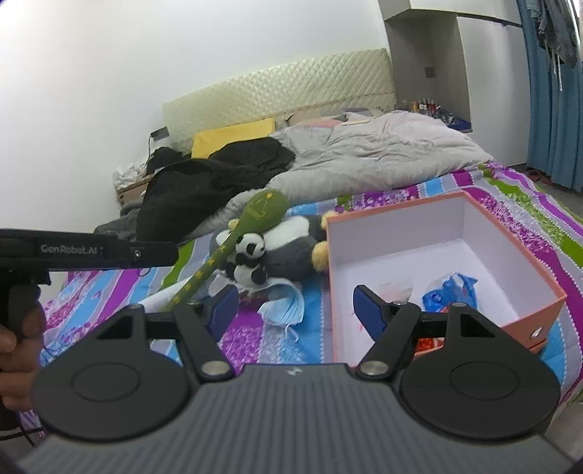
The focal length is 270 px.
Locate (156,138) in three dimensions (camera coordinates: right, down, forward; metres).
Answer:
(-1.191, -0.736, 2.005)

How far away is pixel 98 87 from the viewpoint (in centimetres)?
151.7

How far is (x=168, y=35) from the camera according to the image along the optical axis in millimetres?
1613

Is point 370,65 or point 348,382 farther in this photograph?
point 370,65

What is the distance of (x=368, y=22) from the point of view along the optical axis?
1617 mm

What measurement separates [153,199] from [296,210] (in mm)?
491

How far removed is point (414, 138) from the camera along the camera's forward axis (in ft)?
3.41

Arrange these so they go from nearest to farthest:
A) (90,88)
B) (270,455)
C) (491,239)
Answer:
(270,455) < (491,239) < (90,88)

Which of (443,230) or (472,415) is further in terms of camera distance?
(443,230)

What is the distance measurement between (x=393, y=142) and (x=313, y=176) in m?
0.45

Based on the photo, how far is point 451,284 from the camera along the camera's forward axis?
0.37 meters

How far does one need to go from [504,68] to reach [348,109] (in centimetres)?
132.3

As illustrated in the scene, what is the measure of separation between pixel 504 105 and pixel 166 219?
7.476 ft

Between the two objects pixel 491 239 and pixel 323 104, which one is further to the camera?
pixel 323 104

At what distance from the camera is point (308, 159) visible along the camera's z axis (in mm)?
1047

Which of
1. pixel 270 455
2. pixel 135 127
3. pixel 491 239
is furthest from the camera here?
pixel 135 127

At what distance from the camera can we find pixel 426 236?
0.54 m

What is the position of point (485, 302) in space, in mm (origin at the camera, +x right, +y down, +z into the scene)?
(326, 133, 369)

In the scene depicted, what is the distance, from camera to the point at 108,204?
1.68 metres

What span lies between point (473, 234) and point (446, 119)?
5.137 feet

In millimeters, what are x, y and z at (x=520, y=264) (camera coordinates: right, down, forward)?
(345, 60, 306)

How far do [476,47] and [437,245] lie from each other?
1.74 meters

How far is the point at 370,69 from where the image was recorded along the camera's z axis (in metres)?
1.75
